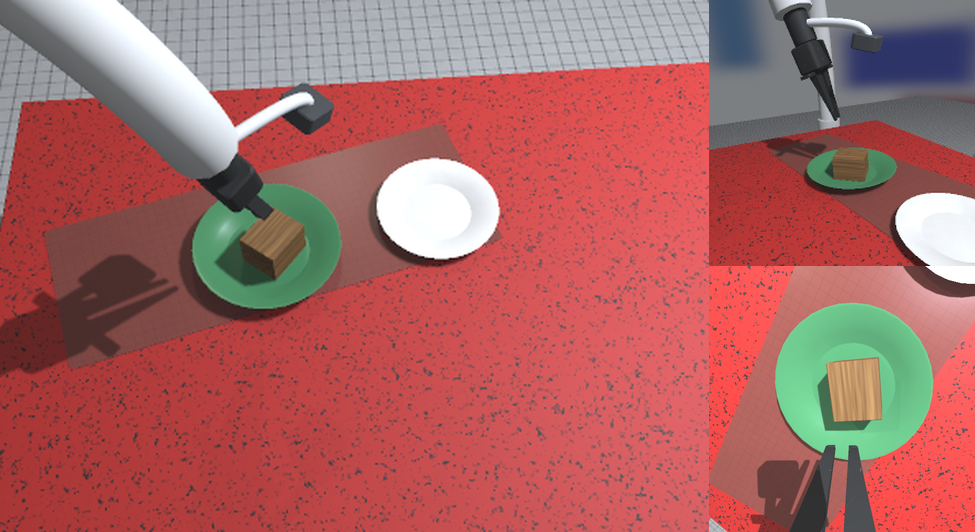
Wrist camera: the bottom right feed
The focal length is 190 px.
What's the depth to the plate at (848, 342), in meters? 0.242 m
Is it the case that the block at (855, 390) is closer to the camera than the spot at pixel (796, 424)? yes
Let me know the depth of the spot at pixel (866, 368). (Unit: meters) 0.196 m
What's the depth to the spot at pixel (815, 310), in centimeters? 24.5 cm
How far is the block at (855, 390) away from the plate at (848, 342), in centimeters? 7.2 cm
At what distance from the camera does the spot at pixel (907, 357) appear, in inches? 8.8 in
